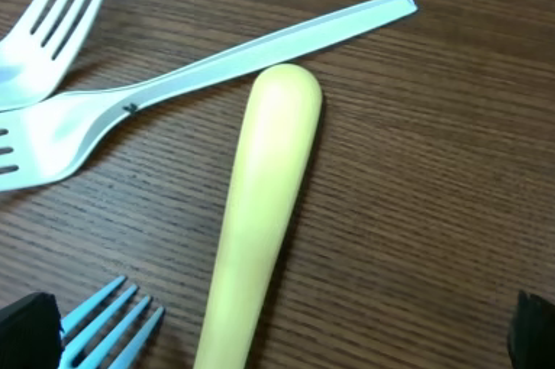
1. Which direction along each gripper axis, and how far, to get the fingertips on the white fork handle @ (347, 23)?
Right: 0.021 m, then up: 0.040 m, then forward: 0.094 m.
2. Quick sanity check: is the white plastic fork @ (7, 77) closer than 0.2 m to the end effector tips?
Yes.
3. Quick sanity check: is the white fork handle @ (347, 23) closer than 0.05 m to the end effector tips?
No.
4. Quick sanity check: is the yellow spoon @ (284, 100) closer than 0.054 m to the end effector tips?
No.
